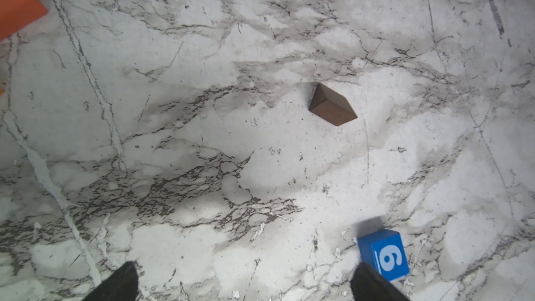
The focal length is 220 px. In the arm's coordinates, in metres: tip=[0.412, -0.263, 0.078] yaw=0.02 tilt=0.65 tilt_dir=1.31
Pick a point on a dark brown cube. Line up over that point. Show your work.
Dark brown cube: pixel (331, 106)
Where the gripper would land: (222, 238)
Offset right in the image ~ 0.080 m
Offset up in the image ~ 0.091 m
Image right, in the arm's axes = (cos(yaw), sin(yaw)) = (cos(0.02), sin(0.02)) = (1.000, 0.020)
Image up, in the arm's axes = (-sin(yaw), cos(yaw)) = (-0.020, 1.000)
Move = offset right * image right + offset up * image up = 0.080 * (1.000, 0.020) + 0.091 * (-0.020, 1.000) = (0.078, 0.093) m
New position = tip + move = (0.412, -0.263) + (0.078, 0.093) = (0.490, -0.170) m
Length of the move = sqrt(0.078**2 + 0.093**2) = 0.121 m
Already lined up (within 0.02 m)? 0.121 >= 0.02, so no
